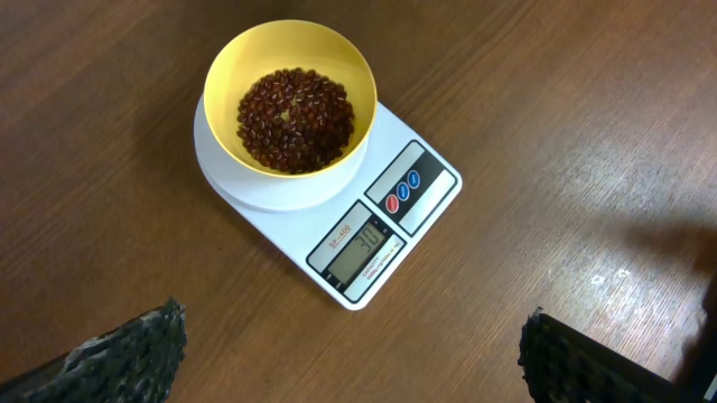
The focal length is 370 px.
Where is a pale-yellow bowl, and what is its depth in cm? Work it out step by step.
Location: (289, 44)
Edges: (204, 99), (376, 99)
Span in pixels = 376 - 204 = 172 px
True span: about 12.0 cm
Depth = focal length * true span / span in pixels = 370 * 12.0 / 172 = 25.8 cm
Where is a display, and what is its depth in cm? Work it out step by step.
Location: (370, 239)
Edges: (335, 277), (377, 230)
Span in pixels = sqrt((377 - 335)^2 + (277 - 230)^2) = 63 px
True span: about 5.2 cm
Depth = focal length * true span / span in pixels = 370 * 5.2 / 63 = 30.5 cm
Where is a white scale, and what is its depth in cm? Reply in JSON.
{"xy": [347, 218], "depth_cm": 30.3}
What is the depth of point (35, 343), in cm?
28.8
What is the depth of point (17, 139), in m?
0.319
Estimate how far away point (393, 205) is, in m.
0.312
